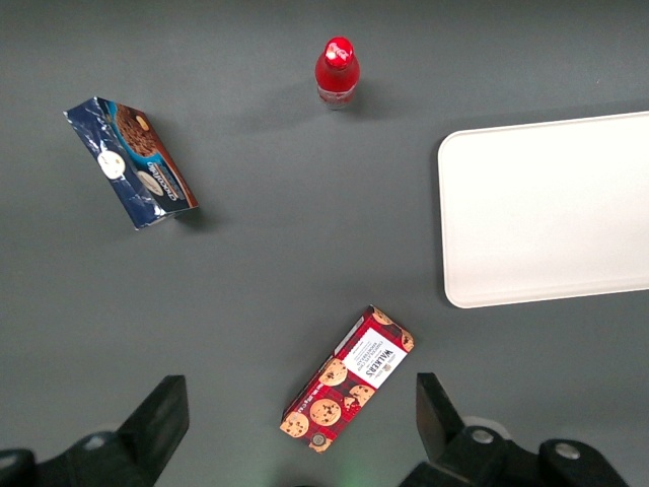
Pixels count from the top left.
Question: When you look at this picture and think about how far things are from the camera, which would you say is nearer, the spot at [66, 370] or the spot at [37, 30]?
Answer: the spot at [37, 30]

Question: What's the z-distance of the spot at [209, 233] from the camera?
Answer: 53.1 cm

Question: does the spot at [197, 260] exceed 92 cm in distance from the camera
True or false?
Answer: false

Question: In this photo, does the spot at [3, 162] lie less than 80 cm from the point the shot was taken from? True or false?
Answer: true

